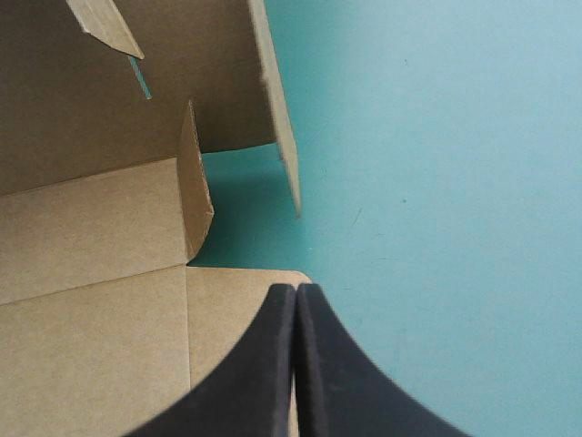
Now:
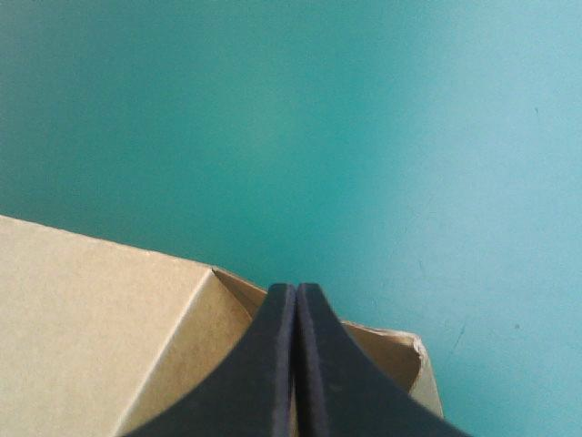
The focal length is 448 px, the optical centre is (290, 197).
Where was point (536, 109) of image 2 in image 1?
[407, 62]
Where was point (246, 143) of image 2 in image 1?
hidden
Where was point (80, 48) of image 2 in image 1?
out of view
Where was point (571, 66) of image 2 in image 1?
[429, 35]
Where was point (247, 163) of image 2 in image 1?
hidden
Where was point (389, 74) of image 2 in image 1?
[292, 40]
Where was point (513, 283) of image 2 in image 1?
[399, 176]
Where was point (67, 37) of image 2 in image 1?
out of view
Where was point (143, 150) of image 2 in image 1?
hidden
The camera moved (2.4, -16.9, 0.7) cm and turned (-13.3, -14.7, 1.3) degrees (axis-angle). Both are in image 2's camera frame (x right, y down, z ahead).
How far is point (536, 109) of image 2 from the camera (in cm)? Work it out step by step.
Match in image 1: (407, 62)
Lens distortion: small
Corrected for the turn = (407, 62) rotated by (13.3, 14.7, -1.3) degrees = (560, -93)
Parallax in y = -93 - 109 = -202 px
Pixels from centre = -93 - 197 = -290 px
Depth = (focal length * move down - pixels from centre * move ahead) / parallax = (448 * (-16.9) - (-290) * 0.7) / (-202) = (-7571.2 - (-203)) / (-202) = -7368.2 / (-202) = 36.5 cm
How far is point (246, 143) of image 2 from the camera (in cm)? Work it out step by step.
Match in image 1: hidden, so can't triangulate
Depth ~ 45.7 cm
